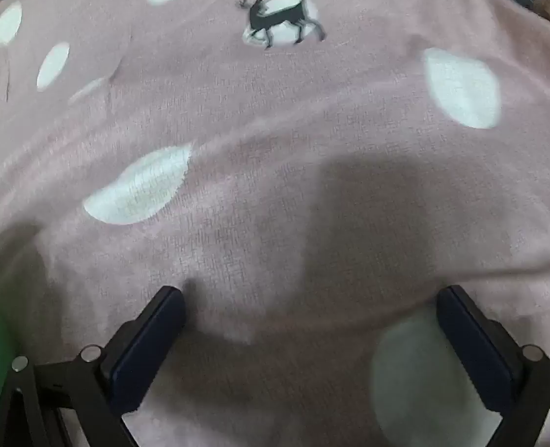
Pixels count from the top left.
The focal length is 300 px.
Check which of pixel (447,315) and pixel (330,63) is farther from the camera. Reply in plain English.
That would be pixel (330,63).
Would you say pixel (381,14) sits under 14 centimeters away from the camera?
No.
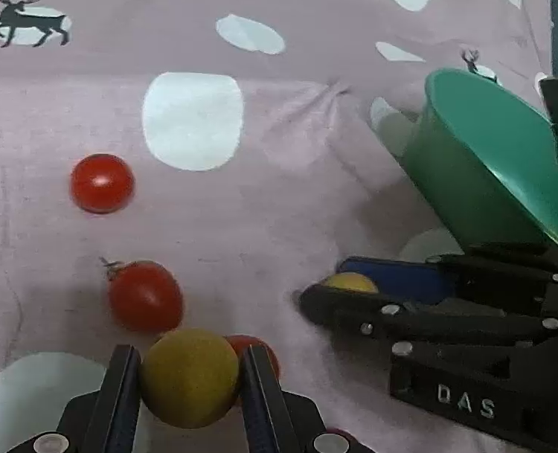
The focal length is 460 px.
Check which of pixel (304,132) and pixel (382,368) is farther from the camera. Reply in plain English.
That would be pixel (304,132).
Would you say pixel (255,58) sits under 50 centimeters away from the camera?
Yes.
